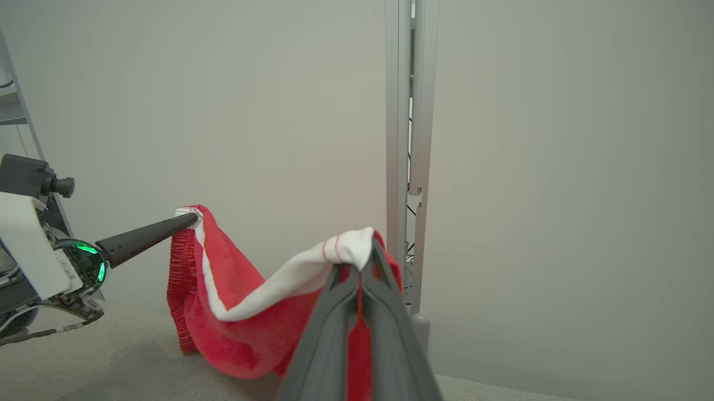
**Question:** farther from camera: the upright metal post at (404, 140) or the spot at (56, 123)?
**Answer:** I think the spot at (56, 123).

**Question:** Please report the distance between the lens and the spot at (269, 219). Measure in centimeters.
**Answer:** It's 57 cm away.

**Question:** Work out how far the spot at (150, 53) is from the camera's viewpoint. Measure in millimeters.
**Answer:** I'd say 539 mm.

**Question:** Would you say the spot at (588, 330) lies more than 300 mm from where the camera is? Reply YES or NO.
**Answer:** YES

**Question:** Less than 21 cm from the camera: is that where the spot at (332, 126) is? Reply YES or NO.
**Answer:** NO

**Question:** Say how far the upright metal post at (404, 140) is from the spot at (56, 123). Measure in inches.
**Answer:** 37 in or so.

